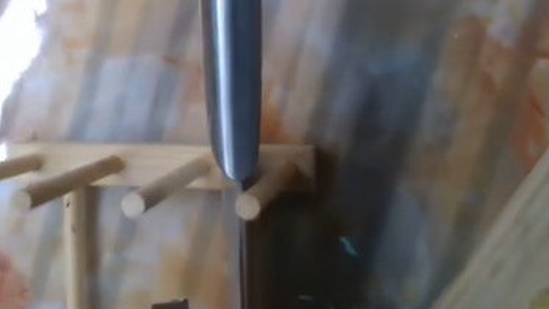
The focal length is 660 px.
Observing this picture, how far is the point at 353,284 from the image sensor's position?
1.085 feet

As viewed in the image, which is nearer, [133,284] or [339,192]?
[339,192]

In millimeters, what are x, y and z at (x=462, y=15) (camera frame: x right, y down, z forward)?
(86, -64, 306)

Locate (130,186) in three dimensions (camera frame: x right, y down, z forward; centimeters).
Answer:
(-7.2, 1.6, 33.1)

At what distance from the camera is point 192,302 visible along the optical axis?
0.345m

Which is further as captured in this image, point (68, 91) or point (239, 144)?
point (68, 91)

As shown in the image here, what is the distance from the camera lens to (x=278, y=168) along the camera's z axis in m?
0.296

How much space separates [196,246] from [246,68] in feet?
0.454

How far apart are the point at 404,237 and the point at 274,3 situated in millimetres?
129

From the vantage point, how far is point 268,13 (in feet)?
1.051

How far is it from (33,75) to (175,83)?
0.255 ft

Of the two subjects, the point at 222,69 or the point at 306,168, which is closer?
the point at 222,69

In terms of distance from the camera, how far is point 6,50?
0.343 m

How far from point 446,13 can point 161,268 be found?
189 mm

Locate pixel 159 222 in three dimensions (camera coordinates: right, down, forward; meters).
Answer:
(-0.059, 0.035, 0.343)

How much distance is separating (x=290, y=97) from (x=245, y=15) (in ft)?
0.332

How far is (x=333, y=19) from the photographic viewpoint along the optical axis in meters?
0.316

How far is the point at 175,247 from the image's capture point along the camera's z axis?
34.3cm

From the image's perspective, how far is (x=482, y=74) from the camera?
1.011 feet

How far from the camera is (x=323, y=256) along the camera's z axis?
33.1 centimetres

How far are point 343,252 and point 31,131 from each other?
17.4 cm

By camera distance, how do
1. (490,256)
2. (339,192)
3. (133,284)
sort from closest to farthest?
(490,256) < (339,192) < (133,284)

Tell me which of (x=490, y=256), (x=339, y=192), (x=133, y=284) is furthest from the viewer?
(x=133, y=284)
